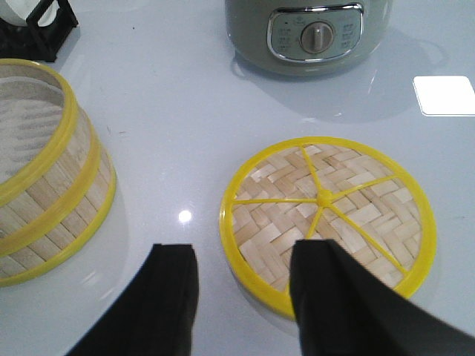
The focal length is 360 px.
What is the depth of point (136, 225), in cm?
41.5
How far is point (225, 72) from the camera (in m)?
0.569
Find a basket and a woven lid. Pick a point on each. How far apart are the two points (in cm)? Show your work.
Basket: at (58, 174), depth ≈ 34.4 cm
Woven lid: at (337, 189), depth ≈ 38.0 cm
Gap in the image plane ≈ 27.2 cm
Depth gap = 38.0 - 34.4 = 3.6 cm
Total distance = √(gap in the image plane² + depth gap²) = √(27.2² + 3.6²) = 27.4 cm
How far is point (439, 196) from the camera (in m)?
0.409
